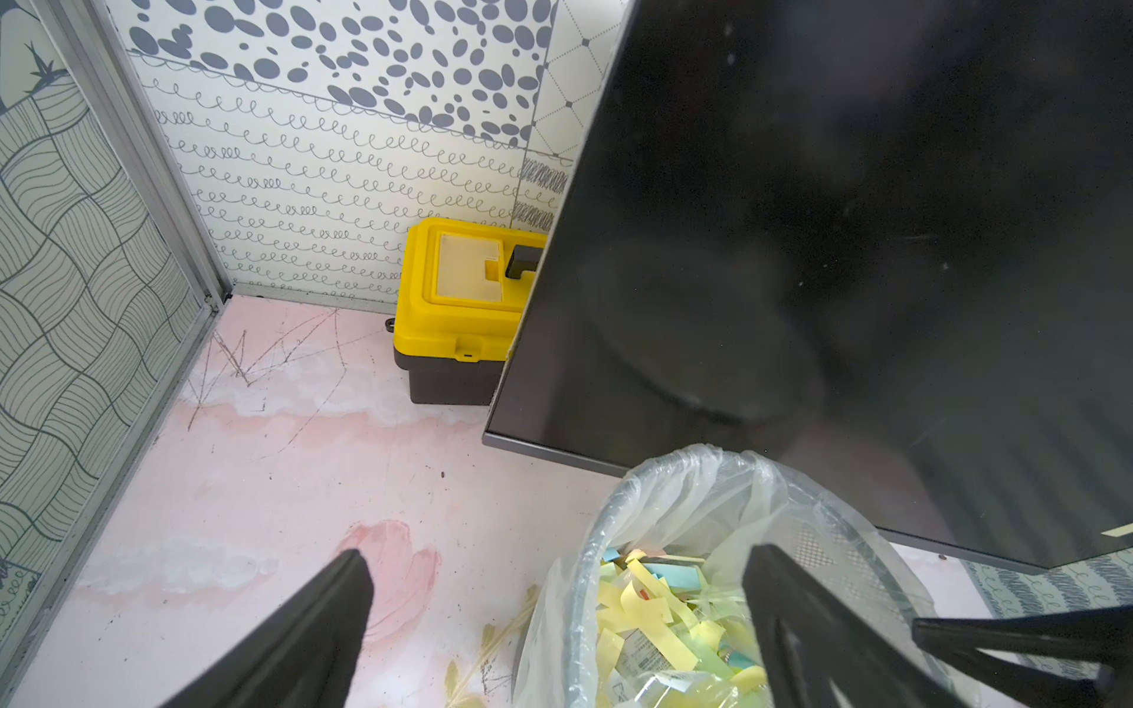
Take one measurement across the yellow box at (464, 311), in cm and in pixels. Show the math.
Real size ≈ 16.2 cm
Opposite edges: (457, 359), (479, 224)
Size in pixels = sqrt((479 - 457)^2 + (359 - 224)^2) = 137 px
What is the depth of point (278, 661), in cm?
6.6
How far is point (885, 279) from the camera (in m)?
0.193
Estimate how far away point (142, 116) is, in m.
0.401
